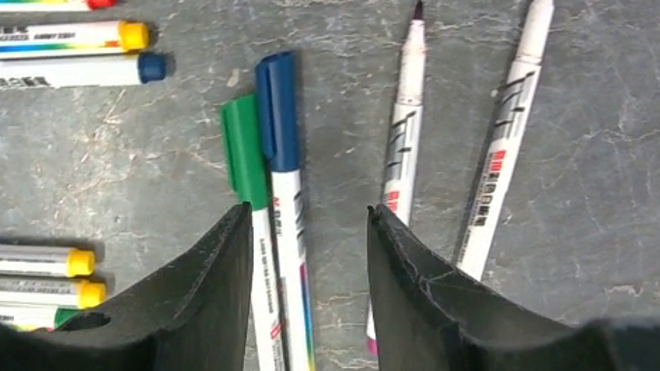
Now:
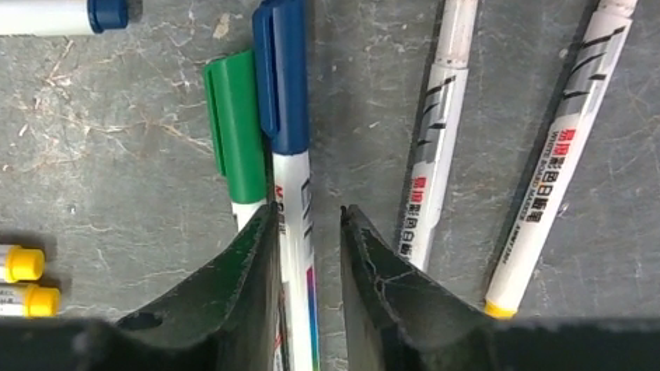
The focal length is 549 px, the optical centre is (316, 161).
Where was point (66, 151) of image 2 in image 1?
[116, 173]
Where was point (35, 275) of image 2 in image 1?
[89, 271]
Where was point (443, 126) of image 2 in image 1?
[407, 151]
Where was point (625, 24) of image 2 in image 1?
[535, 69]
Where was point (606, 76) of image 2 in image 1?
[524, 108]
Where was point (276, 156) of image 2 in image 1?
[274, 173]
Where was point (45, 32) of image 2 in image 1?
[106, 84]
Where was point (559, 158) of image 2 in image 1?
[495, 173]
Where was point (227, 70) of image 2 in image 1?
[237, 109]
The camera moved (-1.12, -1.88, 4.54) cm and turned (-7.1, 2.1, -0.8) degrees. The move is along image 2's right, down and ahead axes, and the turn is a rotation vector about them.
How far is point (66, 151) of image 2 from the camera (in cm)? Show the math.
Same point in image 1: (116, 173)
Lens distortion: small
With the camera's turn undone = (116, 173) rotated by (7.1, -2.1, 0.8) degrees = (92, 101)
Disparity in y = 101 − 151 = -50 px
Pixels from centre = 101 − 161 = -60 px
Depth = (focal length × move down − pixels from centre × move ahead) / disparity = (549 × (-1.88) − (-60) × 4.54) / (-50) = (-1032.12 − (-272.4)) / (-50) = -759.72 / (-50) = 15.2 cm
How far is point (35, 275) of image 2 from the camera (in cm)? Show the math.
Same point in image 1: (89, 271)
Lens distortion: small
With the camera's turn undone = (89, 271) rotated by (7.1, -2.1, 0.8) degrees = (68, 199)
Disparity in y = 199 − 275 = -76 px
Pixels from centre = 199 − 161 = 38 px
Depth = (focal length × move down − pixels from centre × move ahead) / disparity = (549 × (-1.88) − 38 × 4.54) / (-76) = (-1032.12 − 172.52) / (-76) = -1204.64 / (-76) = 15.9 cm
